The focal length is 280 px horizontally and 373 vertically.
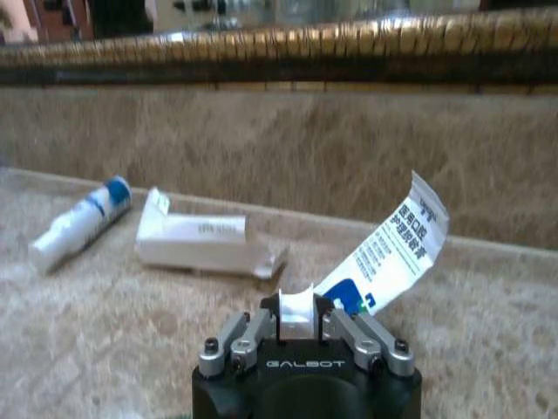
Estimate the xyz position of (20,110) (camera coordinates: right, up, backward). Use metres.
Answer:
(-0.488, 0.150, -0.527)

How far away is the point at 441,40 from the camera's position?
268mm

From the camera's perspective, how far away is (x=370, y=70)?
0.989 ft

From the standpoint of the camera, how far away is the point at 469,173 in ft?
0.982

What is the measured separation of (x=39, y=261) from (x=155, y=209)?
140mm

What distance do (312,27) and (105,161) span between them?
1.287 feet

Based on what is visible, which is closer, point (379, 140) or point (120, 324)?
point (120, 324)

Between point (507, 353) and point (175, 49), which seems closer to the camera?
point (507, 353)

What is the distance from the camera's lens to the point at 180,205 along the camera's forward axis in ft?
1.432

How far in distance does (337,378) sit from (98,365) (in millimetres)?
218

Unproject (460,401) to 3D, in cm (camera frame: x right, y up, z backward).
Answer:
(12.4, -9.5, -19.3)

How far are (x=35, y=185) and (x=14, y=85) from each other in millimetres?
138

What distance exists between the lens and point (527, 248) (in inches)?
11.78

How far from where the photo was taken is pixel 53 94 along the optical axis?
484mm

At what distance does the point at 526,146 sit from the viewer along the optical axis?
0.275 metres

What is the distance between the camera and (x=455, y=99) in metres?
0.285

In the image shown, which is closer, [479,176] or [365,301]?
[365,301]

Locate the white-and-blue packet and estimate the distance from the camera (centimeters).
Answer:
(393, 249), 21.9 centimeters
